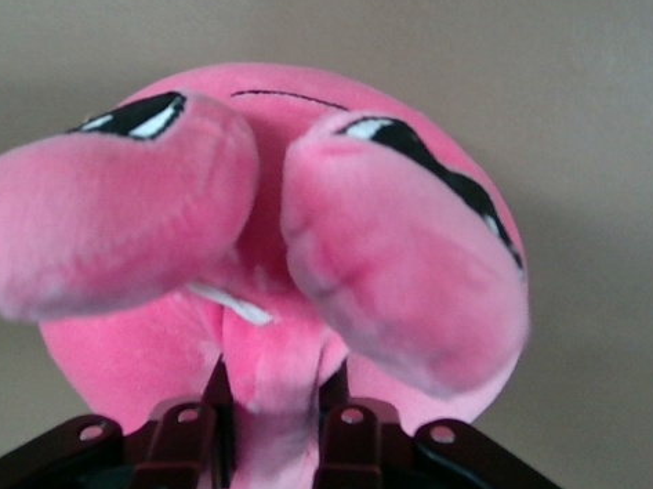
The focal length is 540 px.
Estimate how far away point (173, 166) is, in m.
0.125
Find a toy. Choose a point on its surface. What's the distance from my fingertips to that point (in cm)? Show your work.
Where the fingertips would meet: pixel (287, 379), depth: about 16.4 cm
Toy: pixel (274, 217), depth: about 15.0 cm
Ahead = object depth - fingertip depth = 15.0 - 16.4 = -1.4 cm
Right of the fingertips: about -0.3 cm
Down from the fingertips: about -5.0 cm
Total distance = sqrt(ahead^2 + right^2 + down^2) = sqrt((-1.4)^2 + (-0.3)^2 + (-5.0)^2) = 5.2 cm
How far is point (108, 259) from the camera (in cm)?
11.2
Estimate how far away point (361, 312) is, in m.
0.123
